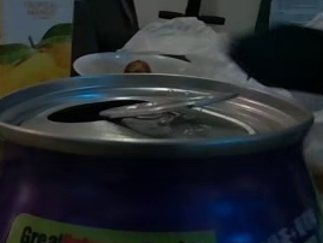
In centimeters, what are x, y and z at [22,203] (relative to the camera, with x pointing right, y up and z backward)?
(-1.8, -1.1, -5.9)

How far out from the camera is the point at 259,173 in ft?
0.20

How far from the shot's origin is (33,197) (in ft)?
0.19

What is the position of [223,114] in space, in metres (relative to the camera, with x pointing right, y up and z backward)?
(0.010, 0.001, -0.083)

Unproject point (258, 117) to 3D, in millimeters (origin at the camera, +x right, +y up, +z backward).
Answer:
(16, 0, -81)

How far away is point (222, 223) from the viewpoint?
0.06 metres

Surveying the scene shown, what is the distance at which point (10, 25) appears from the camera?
0.42 meters

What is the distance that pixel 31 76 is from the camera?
1.472 ft

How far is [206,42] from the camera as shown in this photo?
51.4cm

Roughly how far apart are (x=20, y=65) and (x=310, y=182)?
402 millimetres

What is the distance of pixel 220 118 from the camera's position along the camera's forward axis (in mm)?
81

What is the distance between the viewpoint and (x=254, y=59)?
0.23 metres

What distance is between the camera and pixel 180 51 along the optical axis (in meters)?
0.51
